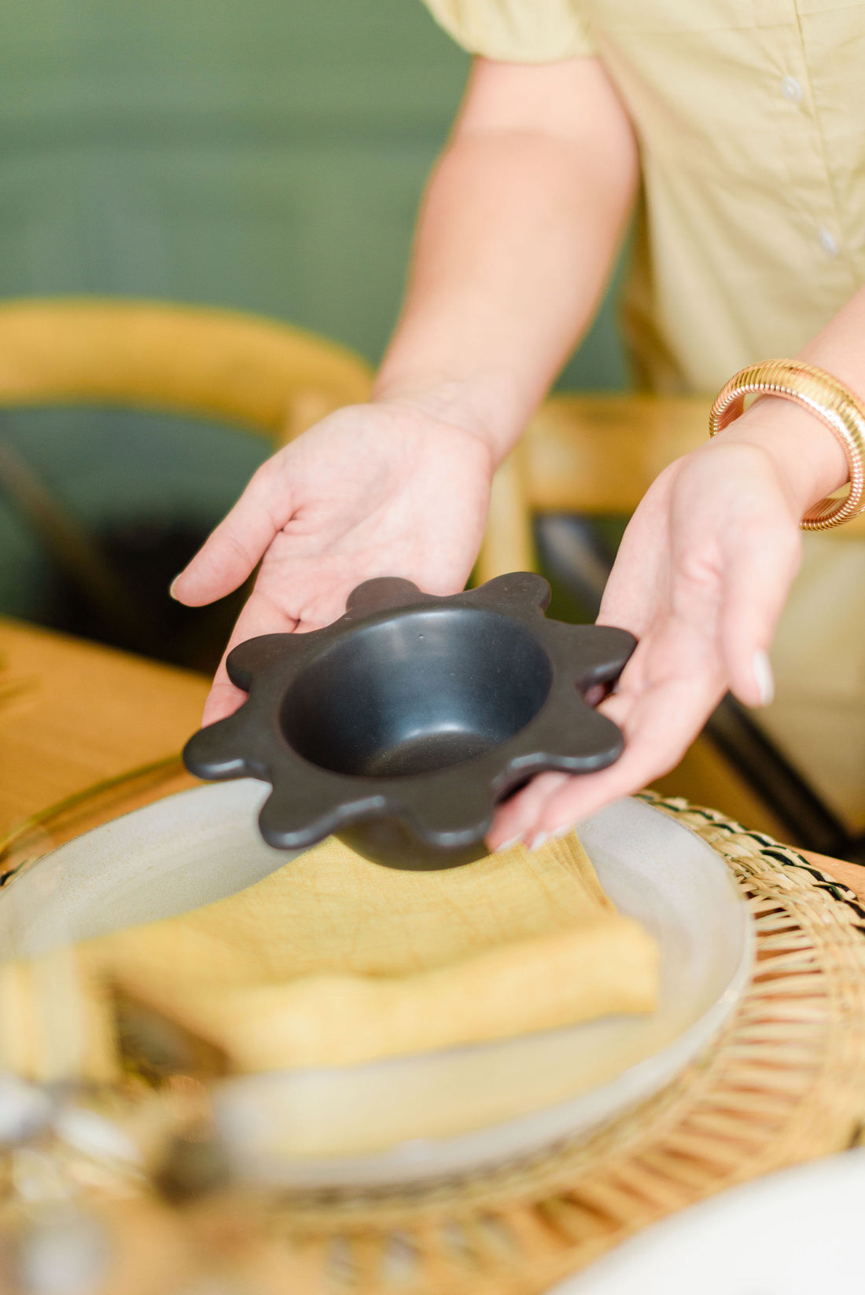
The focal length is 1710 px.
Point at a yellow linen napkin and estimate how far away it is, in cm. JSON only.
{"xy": [387, 957], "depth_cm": 62.8}
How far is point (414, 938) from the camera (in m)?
0.638
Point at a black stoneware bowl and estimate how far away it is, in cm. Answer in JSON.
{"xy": [413, 717], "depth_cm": 73.9}
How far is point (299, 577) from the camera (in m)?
0.854
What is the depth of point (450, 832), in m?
0.598
